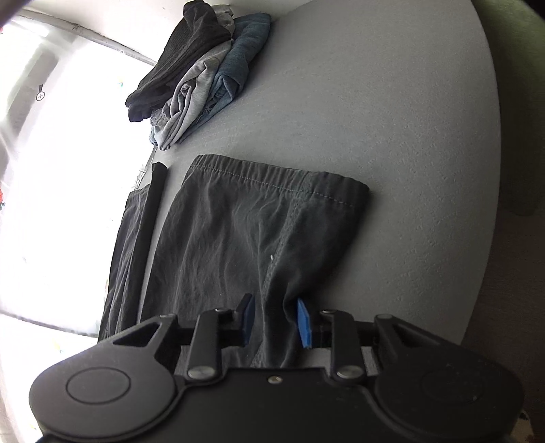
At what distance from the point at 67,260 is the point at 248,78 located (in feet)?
2.20

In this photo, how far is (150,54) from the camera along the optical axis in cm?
54.6

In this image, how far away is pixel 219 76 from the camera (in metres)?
0.30

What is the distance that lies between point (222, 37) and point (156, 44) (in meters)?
0.39

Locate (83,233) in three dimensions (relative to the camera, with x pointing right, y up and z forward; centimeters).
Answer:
(-56.2, 1.5, 58.3)

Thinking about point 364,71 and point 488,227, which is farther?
point 364,71

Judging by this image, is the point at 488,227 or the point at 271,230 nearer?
the point at 488,227

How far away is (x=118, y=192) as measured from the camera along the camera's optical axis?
63.7cm

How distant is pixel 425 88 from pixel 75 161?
0.78 meters

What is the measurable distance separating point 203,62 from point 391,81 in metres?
0.26

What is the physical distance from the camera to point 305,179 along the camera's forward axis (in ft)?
0.57

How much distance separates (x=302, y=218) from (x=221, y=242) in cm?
11.5

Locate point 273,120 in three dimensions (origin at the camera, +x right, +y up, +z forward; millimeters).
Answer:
(-6, 128, 259)

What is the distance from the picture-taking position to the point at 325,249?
0.16 meters

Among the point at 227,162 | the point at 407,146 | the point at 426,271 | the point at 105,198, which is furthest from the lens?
the point at 105,198

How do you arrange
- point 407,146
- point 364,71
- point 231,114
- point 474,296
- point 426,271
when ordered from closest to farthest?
point 474,296 < point 426,271 < point 407,146 < point 364,71 < point 231,114

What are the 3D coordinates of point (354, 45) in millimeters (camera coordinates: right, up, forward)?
(80, 202, 204)

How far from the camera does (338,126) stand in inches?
7.56

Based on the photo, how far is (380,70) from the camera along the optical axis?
0.17 meters

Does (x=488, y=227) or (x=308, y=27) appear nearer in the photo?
(x=488, y=227)

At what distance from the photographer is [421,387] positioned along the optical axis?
0.149 ft

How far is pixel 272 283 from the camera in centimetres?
16.2

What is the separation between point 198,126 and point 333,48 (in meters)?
0.29
